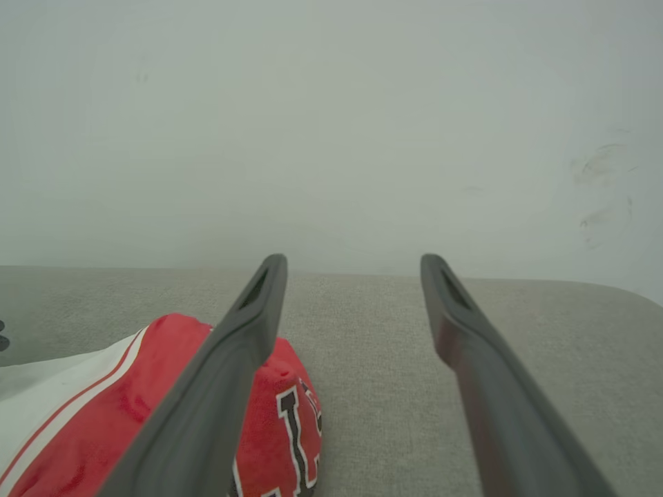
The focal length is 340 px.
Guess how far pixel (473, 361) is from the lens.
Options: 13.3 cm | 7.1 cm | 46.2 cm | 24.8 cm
7.1 cm
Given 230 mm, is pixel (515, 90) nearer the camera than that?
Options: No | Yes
No
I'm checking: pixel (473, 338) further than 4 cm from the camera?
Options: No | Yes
Yes
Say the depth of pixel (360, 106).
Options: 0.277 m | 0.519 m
0.519 m
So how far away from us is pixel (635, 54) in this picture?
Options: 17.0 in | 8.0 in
17.0 in
